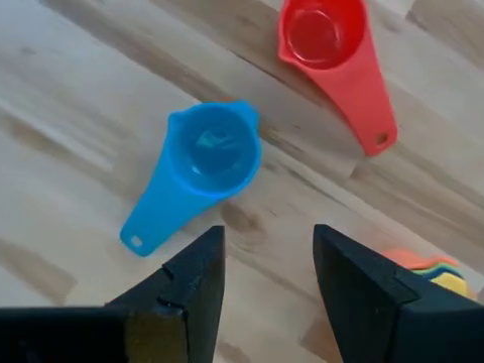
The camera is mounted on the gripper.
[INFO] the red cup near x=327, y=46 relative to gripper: right 5.3 centimeters, then up 6.5 centimeters, then forward 16.5 centimeters
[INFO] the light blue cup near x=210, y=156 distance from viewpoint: 24.7 centimeters
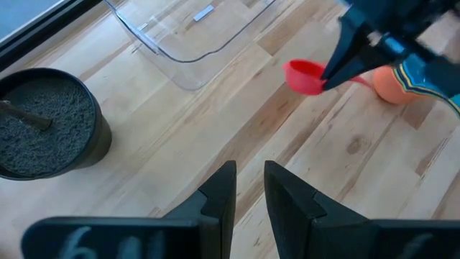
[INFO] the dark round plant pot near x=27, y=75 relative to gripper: left 23.4 centimeters, then up 2.7 centimeters, then forward 16.0 centimeters
